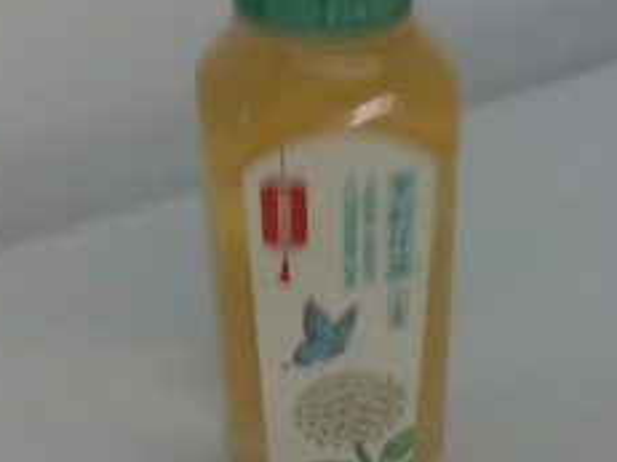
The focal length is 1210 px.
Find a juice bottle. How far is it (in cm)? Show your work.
Pixel: (321, 201)
Endpoints: (207, 169), (455, 169)
Span in the image = 455 - 207 = 248 px
Physical span ~ 5.7 cm
Distance = focal length * physical span / span in the image = 1210 * 5.7 / 248 = 27.8 cm
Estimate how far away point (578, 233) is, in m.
0.458
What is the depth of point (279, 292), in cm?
28.7
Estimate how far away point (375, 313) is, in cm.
29.2
